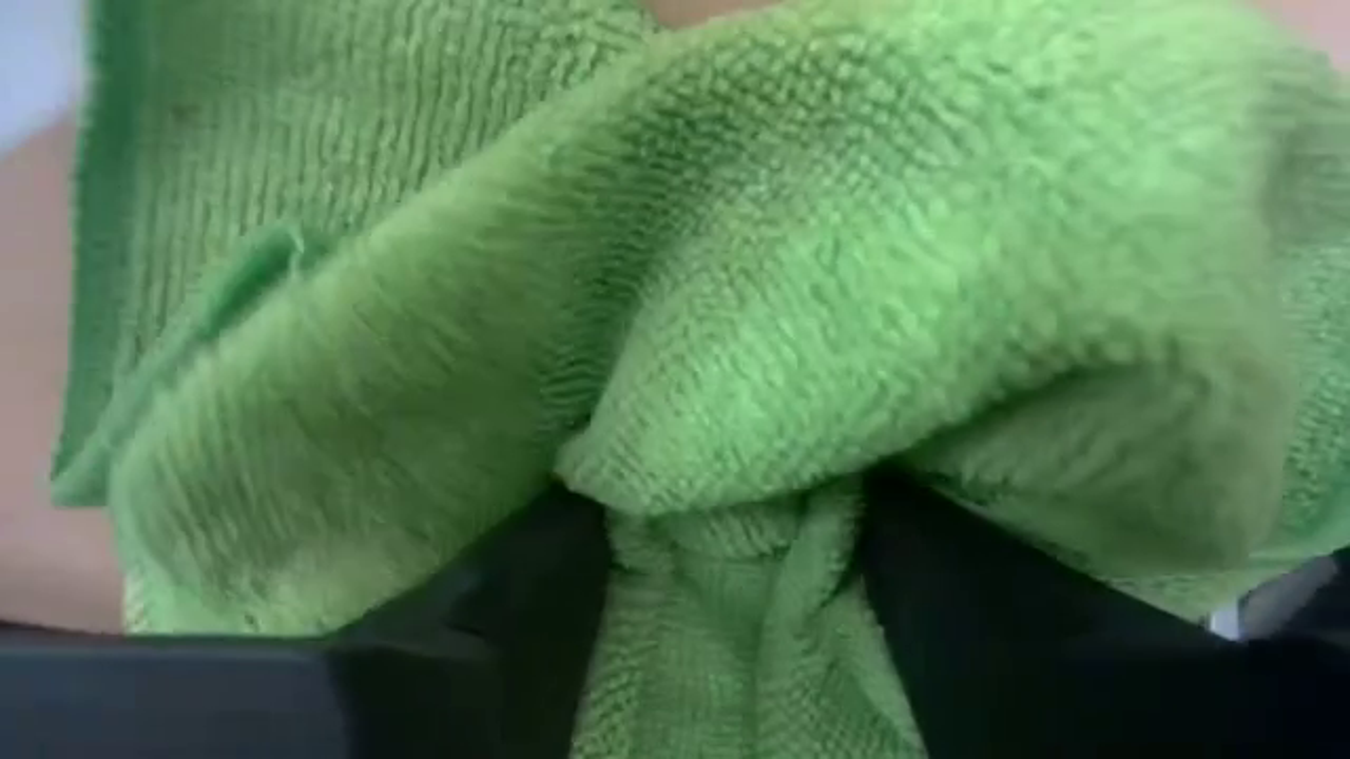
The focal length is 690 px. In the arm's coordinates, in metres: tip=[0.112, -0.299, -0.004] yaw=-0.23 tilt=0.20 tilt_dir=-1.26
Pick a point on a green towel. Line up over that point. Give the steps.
Green towel: at (730, 559)
Spot straight below the gripper: (743, 505)
Offset right in the picture: about -0.005 m
Offset up in the picture: about 0.006 m (as if seen from straight overhead; perspective puts the point's pixel below the landing spot)
Picture right, in the arm's axes = (cos(yaw), sin(yaw)) = (cos(-0.23), sin(-0.23)) = (0.974, -0.228)
Picture up, in the arm's axes = (-sin(yaw), cos(yaw)) = (0.228, 0.974)
Move = offset right * picture right + offset up * picture up = -0.005 * (0.974, -0.228) + 0.006 * (0.228, 0.974) = (-0.004, 0.007) m
Target = tip + move = (0.112, -0.299) + (-0.004, 0.007) = (0.108, -0.292) m
Length of the move = sqrt((-0.004)^2 + 0.007^2) = 0.008 m
Lined up before the move (within 0.02 m)? 0.008 < 0.02, so yes
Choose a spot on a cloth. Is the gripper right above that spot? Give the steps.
Cloth: at (699, 275)
Spot straight below the gripper: (743, 505)
Offset right in the picture: about -0.008 m
Offset up in the picture: about 0.041 m
Picture right, in the arm's axes = (cos(yaw), sin(yaw)) = (cos(-0.23), sin(-0.23)) = (0.974, -0.228)
Picture up, in the arm's axes = (-sin(yaw), cos(yaw)) = (0.228, 0.974)
Move = offset right * picture right + offset up * picture up = -0.008 * (0.974, -0.228) + 0.041 * (0.228, 0.974) = (0.002, 0.042) m
Target = tip + move = (0.112, -0.299) + (0.002, 0.042) = (0.114, -0.257) m
Length of the move = sqrt(0.002^2 + 0.042^2) = 0.042 m
Lined up (within 0.02 m)? 0.042 >= 0.02, so no
